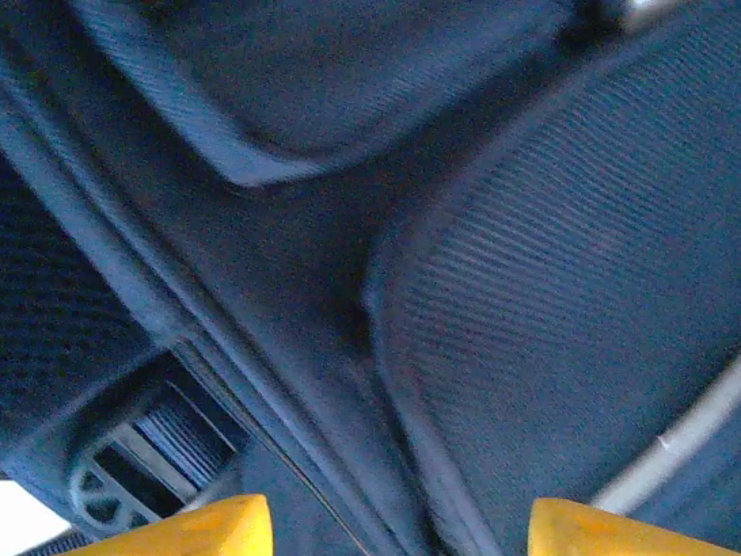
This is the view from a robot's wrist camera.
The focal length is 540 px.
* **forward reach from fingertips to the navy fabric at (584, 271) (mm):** 63
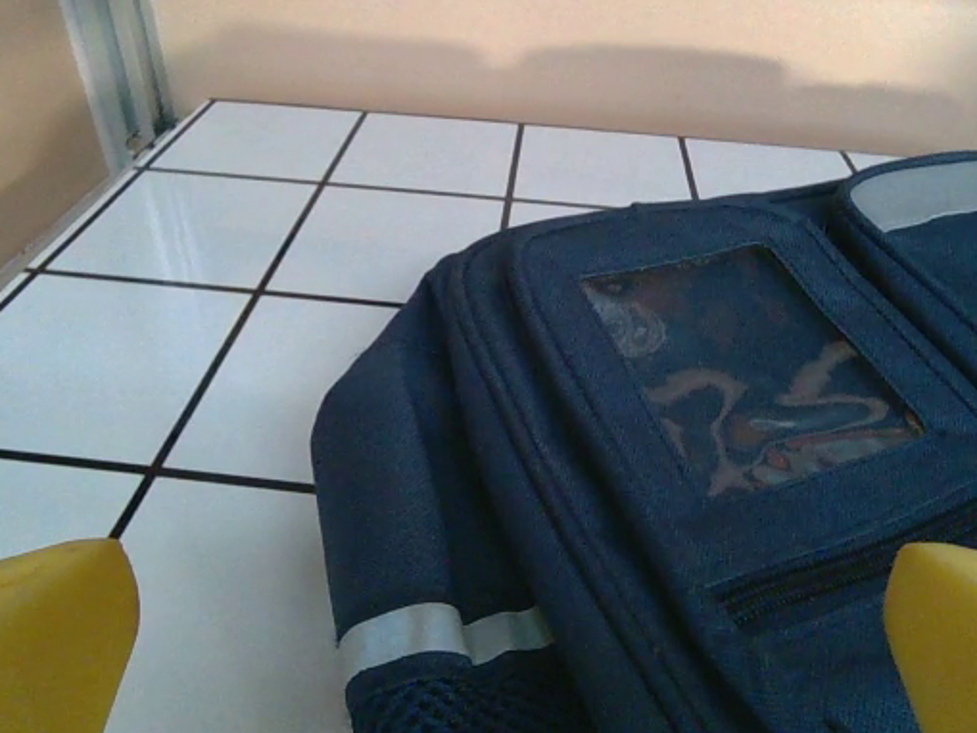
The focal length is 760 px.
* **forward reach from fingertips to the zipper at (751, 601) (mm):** 46
